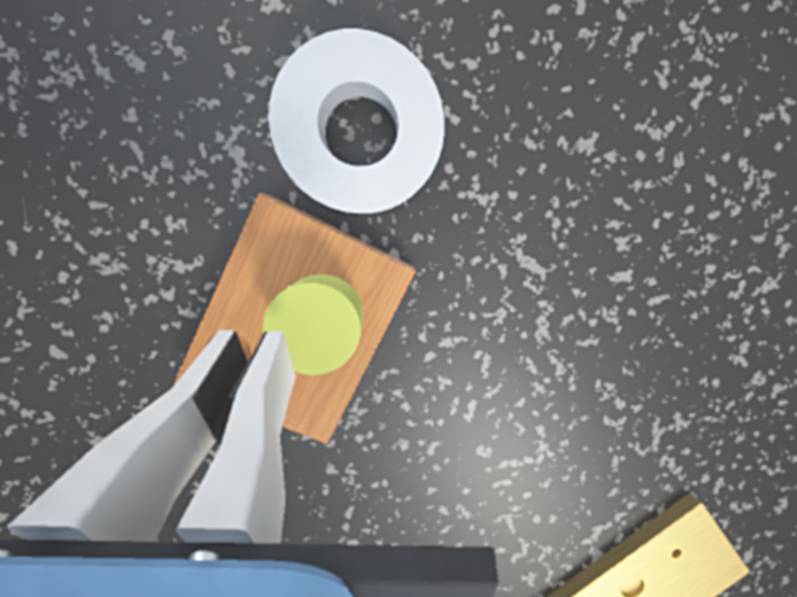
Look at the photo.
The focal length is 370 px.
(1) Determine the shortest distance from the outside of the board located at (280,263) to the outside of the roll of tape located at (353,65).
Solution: 8 mm
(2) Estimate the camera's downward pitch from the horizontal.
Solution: 78 degrees
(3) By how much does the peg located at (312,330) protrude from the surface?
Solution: 23 mm
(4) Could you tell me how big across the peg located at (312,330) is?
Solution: 36 mm
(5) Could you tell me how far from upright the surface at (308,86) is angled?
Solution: 90 degrees
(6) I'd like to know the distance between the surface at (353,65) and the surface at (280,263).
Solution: 83 mm
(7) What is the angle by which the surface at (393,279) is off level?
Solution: 0 degrees
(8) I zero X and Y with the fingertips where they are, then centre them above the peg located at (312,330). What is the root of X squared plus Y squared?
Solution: 12 mm
